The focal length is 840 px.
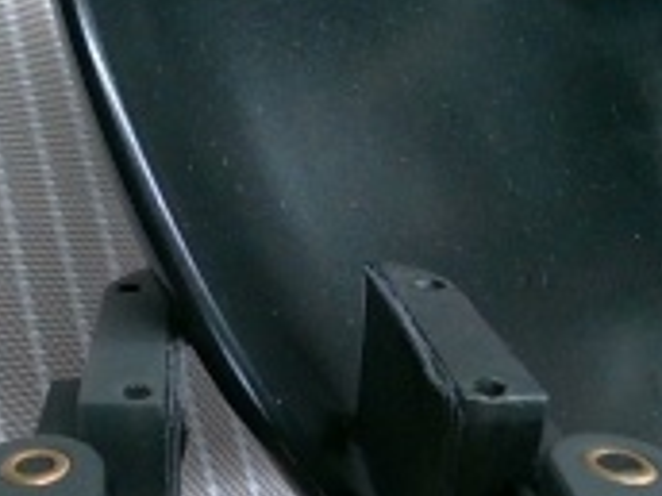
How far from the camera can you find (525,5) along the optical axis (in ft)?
0.728

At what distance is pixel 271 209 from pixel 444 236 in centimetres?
5.5

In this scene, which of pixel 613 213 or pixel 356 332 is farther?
pixel 613 213

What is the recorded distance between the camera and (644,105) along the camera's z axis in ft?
0.758

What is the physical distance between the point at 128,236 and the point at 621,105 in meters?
0.129

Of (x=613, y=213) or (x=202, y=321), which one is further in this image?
(x=613, y=213)

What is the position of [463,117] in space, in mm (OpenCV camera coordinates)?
(29, -29, 196)

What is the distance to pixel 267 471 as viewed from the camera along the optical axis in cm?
20.9

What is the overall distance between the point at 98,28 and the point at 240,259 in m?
0.036

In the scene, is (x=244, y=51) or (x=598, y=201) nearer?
(x=244, y=51)

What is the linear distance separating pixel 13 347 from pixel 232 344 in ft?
0.333

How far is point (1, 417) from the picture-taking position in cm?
16.2

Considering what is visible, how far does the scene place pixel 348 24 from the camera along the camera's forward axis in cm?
18.0

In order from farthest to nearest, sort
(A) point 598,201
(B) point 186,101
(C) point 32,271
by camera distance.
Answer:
1. (A) point 598,201
2. (C) point 32,271
3. (B) point 186,101

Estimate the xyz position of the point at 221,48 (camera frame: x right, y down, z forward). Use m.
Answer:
(-0.019, -0.033, 0.140)

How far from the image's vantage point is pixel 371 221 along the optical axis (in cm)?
16.4

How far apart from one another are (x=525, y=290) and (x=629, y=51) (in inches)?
3.30

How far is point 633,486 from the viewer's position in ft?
0.231

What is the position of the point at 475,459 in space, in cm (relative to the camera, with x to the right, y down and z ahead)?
(1.3, 1.9, 7.7)

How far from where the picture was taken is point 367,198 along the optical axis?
0.165 metres

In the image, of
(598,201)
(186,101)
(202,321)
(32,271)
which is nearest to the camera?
(202,321)

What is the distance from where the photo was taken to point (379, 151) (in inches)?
6.81
